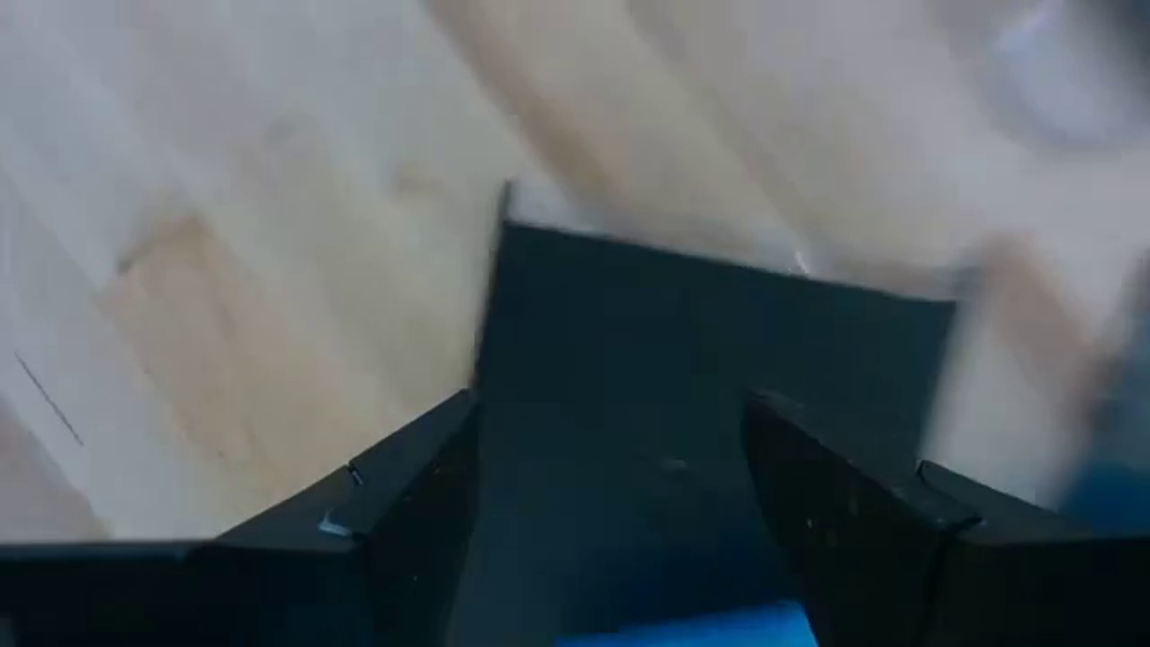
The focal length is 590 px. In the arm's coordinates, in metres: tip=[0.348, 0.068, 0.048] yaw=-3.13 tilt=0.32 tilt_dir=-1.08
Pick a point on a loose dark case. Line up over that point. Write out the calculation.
Loose dark case: at (703, 360)
Going straight down, the gripper lands at: (640, 380)
Offset right in the image ≈ 0.016 m
Offset up in the image ≈ 0.006 m
Image right, in the arm's axes = (cos(yaw), sin(yaw)) = (cos(-3.13), sin(-3.13)) = (-1.000, -0.012)
Image up, in the arm's axes = (-sin(yaw), cos(yaw)) = (0.012, -1.000)
Move = offset right × image right + offset up × image up = 0.016 × (-1.000, -0.012) + 0.006 × (0.012, -1.000) = (-0.016, -0.006) m
New position = tip + move = (0.348, 0.068) + (-0.016, -0.006) = (0.332, 0.062) m
Length of the move = √((-0.016)² + (-0.006)²) = 0.017 m
Lined up already (within 0.02 m)? 0.017 < 0.02, so yes
